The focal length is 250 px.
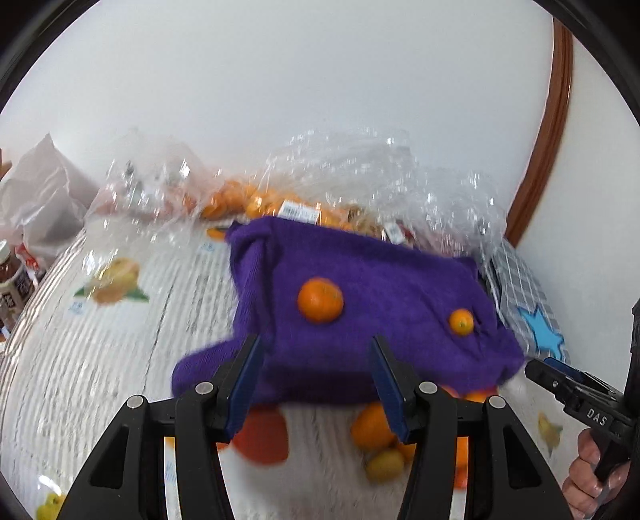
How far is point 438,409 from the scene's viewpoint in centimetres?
6.3

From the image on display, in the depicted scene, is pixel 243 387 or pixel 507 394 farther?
pixel 507 394

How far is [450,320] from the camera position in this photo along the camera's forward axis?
0.266 meters

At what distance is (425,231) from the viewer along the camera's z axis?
15.69 inches

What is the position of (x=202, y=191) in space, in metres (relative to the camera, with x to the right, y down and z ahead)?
(-0.147, -0.111, 0.281)

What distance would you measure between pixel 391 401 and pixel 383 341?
33 millimetres

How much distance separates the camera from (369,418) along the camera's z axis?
143 mm

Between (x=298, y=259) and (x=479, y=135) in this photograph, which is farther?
(x=479, y=135)

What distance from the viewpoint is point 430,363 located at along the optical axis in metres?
0.222

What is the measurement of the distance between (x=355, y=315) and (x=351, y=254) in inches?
4.17

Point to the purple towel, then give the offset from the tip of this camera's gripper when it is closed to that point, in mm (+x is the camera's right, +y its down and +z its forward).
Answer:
(371, 319), offset (59, 10, 120)

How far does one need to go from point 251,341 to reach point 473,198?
1.258ft

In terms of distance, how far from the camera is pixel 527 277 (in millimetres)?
411

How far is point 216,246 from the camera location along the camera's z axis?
0.280 m

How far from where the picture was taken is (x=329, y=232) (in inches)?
12.43

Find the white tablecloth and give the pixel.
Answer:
(99, 360)

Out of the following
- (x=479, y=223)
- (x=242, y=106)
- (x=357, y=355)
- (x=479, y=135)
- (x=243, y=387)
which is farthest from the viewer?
(x=479, y=135)

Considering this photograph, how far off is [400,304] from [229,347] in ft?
0.696

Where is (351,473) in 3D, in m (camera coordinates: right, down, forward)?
(0.024, 0.134, 0.128)
